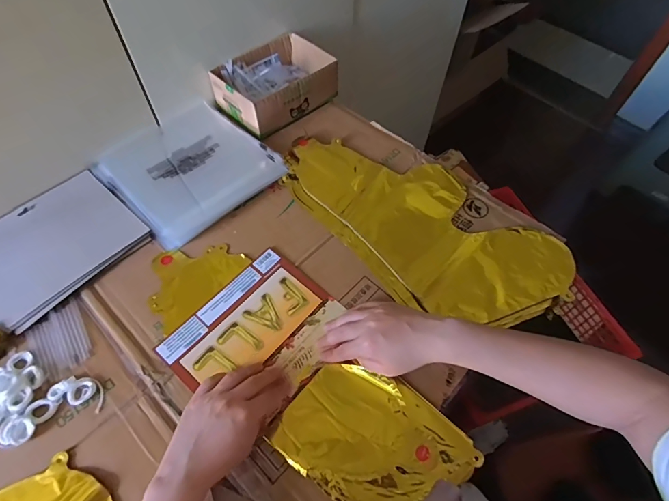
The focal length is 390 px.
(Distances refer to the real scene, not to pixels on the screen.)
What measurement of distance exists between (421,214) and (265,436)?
365 mm

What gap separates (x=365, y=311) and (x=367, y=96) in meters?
1.331

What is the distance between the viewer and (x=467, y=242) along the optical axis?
56.6 centimetres

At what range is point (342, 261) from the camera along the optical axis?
54.0 cm

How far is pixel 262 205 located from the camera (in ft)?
1.921

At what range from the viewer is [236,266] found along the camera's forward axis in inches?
20.75

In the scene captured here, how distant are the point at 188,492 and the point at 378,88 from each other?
59.52 inches

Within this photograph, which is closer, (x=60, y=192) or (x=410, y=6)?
(x=60, y=192)

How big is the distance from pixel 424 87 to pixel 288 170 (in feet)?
3.477

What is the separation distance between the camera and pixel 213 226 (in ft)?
1.865

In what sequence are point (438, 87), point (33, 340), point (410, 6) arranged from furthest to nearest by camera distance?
point (438, 87) → point (410, 6) → point (33, 340)

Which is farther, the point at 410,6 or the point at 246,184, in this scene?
the point at 410,6

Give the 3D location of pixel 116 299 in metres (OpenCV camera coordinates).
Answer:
(-0.277, 0.063, 0.498)

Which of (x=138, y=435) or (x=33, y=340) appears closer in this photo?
(x=138, y=435)

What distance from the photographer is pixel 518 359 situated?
0.395 metres

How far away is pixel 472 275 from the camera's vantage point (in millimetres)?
543

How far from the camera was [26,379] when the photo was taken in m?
0.432

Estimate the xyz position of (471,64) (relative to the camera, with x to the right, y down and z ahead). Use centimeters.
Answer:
(63.9, -86.9, 184.0)

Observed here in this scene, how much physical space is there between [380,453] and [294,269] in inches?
9.56

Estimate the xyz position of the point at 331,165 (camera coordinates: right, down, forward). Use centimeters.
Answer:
(-0.5, -13.7, 63.1)

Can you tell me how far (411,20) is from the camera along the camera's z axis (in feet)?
4.270

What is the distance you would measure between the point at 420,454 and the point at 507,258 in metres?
0.291

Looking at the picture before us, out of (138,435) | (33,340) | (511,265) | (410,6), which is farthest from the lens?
(410,6)
